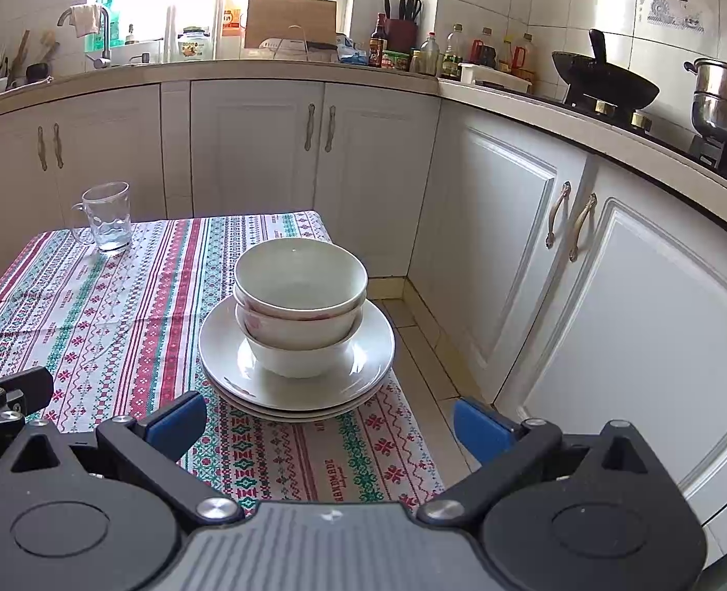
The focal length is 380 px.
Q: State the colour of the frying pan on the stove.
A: The frying pan is black.
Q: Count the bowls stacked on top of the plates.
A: There are three bowls stacked on the plates.
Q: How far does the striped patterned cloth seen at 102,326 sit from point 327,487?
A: It's about 32.1 centimetres.
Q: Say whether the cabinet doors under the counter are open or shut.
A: The cabinet doors are shut.
